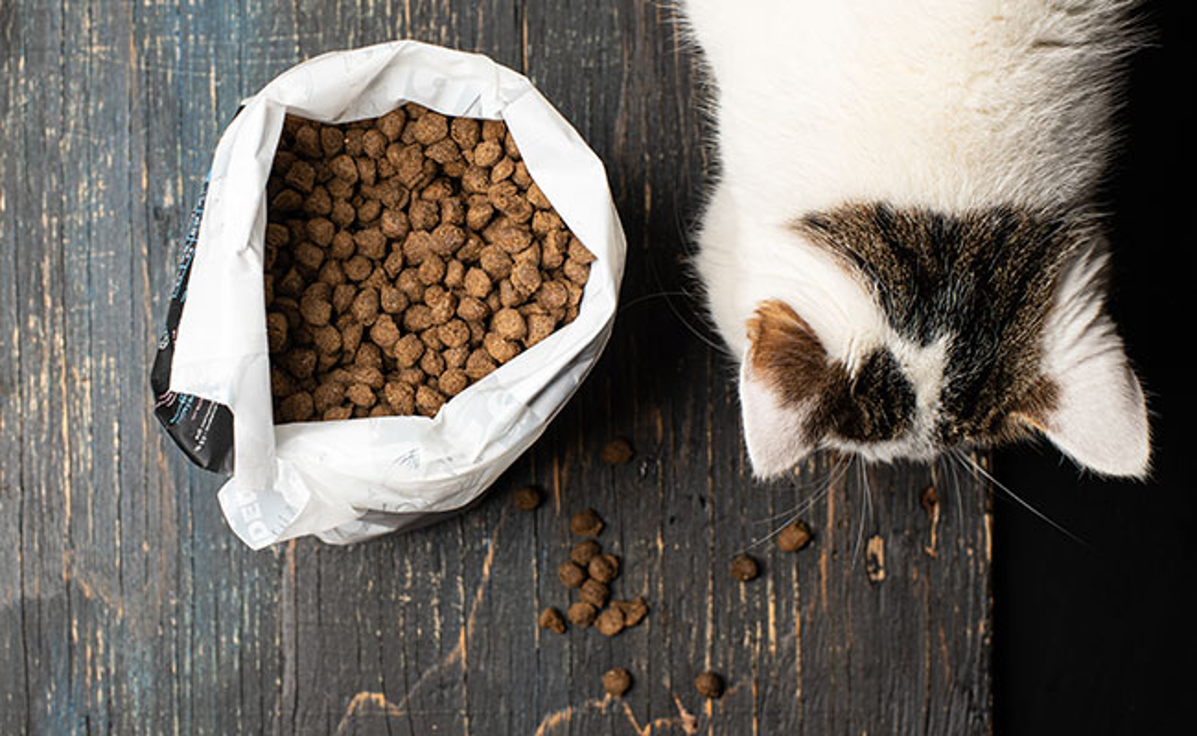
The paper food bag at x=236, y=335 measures 15.5 centimetres across.
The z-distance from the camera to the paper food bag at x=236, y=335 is 36.5 centimetres.
